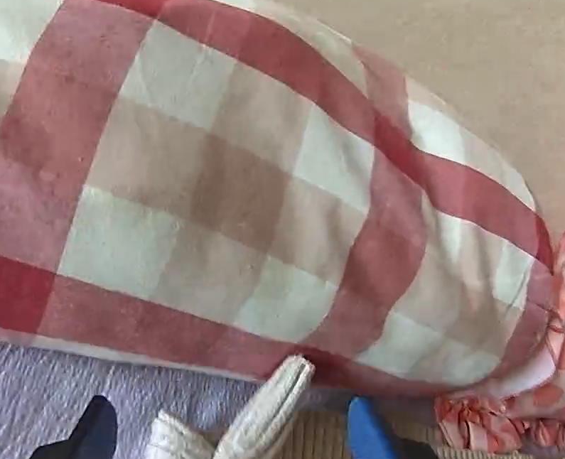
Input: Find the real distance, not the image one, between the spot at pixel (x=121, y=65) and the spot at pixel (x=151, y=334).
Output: Looks like 3.8 in.
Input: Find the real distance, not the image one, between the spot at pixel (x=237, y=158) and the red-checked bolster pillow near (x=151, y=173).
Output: Looks like 1.2 in.
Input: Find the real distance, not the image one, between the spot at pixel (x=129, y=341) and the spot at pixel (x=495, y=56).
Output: Looks like 11.7 in.
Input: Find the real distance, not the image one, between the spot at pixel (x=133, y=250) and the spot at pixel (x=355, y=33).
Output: Looks like 8.5 in.
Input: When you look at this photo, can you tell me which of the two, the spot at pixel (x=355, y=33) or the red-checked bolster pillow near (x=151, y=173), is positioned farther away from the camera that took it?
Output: That would be the spot at pixel (x=355, y=33).
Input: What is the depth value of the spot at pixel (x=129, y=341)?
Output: The camera is 6.0 in from the spot at pixel (x=129, y=341).
